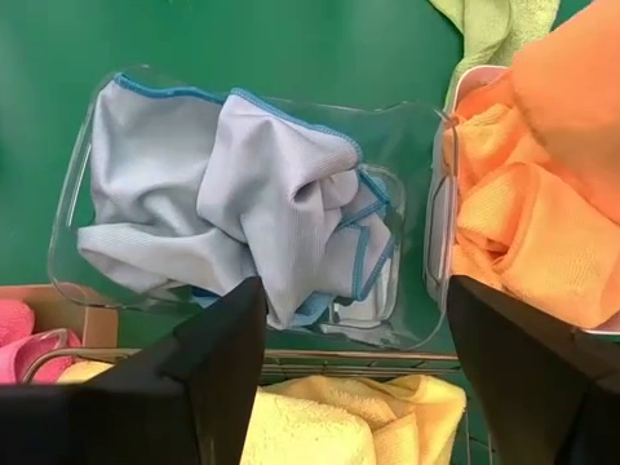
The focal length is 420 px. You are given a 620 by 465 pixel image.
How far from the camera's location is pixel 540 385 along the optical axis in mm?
69

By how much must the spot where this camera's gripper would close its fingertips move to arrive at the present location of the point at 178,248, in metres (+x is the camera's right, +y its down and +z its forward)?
(-0.094, -0.008, 0.156)

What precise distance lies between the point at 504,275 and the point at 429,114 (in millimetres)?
198

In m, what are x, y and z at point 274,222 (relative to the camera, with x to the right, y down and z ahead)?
(-0.023, -0.006, 0.270)

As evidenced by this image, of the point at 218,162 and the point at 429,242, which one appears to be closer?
the point at 218,162

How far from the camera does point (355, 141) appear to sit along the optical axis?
391 mm

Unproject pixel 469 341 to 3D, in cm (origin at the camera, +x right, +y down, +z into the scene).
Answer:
(3.6, 2.4, 9.3)

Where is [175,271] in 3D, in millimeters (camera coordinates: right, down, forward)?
(-87, 25, 271)

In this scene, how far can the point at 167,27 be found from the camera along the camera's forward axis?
0.420 meters

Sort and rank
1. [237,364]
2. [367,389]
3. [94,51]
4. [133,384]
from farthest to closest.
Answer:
[94,51] → [367,389] → [237,364] → [133,384]

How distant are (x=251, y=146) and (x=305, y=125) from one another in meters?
0.037

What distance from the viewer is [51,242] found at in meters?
0.366

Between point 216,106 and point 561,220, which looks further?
point 216,106

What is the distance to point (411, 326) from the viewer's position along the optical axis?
35.3cm

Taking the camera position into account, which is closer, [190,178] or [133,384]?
[133,384]

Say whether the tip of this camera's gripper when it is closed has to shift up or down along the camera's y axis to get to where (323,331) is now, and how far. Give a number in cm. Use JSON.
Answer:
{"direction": "down", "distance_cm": 6.4}

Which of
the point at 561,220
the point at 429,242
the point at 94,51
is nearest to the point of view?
the point at 561,220

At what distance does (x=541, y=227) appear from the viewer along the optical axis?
247mm

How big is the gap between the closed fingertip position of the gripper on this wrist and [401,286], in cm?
26.3

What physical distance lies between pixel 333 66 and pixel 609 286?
0.975 feet

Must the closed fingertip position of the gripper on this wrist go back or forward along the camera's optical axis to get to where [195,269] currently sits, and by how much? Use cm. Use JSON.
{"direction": "forward", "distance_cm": 16.1}

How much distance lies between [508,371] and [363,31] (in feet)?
1.346

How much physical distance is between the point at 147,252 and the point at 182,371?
0.220 meters

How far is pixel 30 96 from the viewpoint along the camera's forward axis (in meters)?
0.403

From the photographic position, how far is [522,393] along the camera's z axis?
0.074m

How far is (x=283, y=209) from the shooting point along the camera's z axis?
9.78 inches

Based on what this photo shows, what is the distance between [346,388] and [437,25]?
35.8 cm
